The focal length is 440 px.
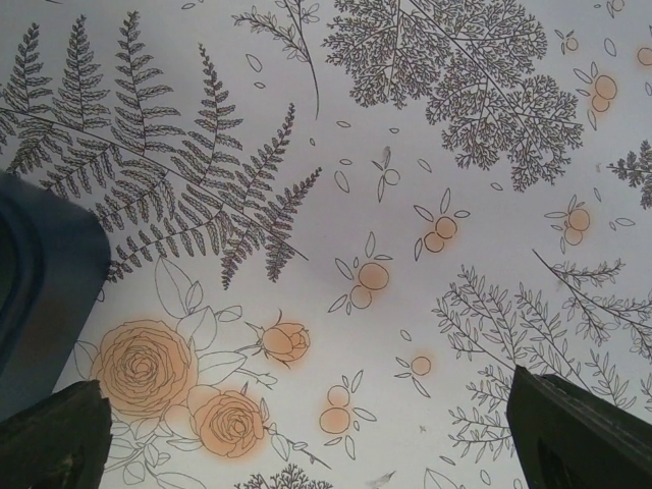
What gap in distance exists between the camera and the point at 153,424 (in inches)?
6.67

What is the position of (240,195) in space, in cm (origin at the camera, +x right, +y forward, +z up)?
(-3.4, 17.5, 2.0)

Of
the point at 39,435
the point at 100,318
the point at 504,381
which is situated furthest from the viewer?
the point at 504,381

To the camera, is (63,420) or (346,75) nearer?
(63,420)

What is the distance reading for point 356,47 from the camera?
18.1 centimetres

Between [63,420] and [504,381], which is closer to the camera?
[63,420]

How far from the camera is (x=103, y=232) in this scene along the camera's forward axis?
0.543 ft

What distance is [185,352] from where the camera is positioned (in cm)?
17.1

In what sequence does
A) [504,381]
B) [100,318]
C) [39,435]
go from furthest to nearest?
[504,381] → [100,318] → [39,435]

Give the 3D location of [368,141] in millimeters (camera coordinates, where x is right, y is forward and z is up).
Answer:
(17, 182, 43)

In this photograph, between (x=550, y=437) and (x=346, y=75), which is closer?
(x=550, y=437)

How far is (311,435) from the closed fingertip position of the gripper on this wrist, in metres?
0.094

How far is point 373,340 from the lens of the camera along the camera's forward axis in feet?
0.596

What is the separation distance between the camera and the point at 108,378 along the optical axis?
0.167 m

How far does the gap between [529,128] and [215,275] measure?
147 millimetres

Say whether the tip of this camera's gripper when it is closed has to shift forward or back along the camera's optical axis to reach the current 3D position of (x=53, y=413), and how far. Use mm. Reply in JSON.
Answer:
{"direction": "back", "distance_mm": 20}

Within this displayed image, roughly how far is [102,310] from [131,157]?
6.1cm

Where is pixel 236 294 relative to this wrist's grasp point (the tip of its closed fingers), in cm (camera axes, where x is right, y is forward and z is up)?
(-3.4, 7.9, 1.5)

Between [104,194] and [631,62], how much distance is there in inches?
9.15

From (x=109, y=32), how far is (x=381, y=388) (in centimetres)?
18.0

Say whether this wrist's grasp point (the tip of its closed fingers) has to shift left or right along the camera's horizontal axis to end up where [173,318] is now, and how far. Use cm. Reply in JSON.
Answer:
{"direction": "left", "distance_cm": 5.9}

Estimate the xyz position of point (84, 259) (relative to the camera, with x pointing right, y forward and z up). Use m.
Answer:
(-0.082, 0.144, -0.005)

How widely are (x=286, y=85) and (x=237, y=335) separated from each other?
10.3cm

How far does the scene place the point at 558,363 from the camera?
0.193 metres

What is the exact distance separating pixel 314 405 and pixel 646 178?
0.177 meters

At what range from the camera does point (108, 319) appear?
0.167 m

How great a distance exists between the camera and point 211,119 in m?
0.173
